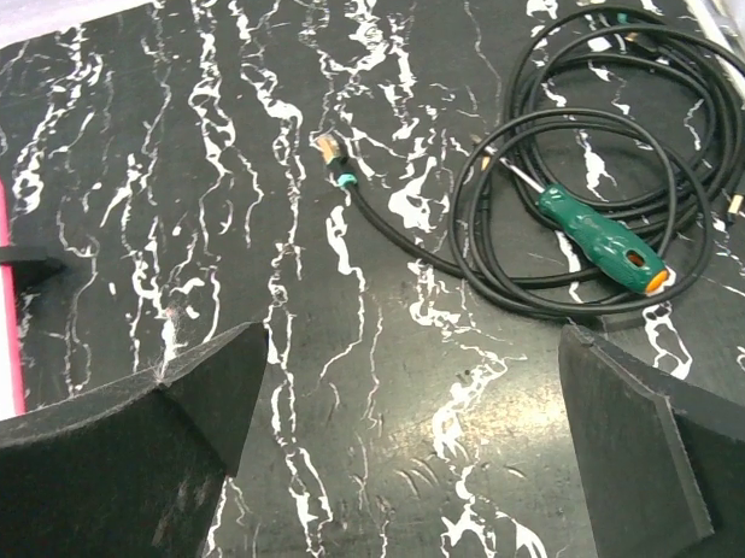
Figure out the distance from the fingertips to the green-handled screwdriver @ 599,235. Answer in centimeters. 18.1
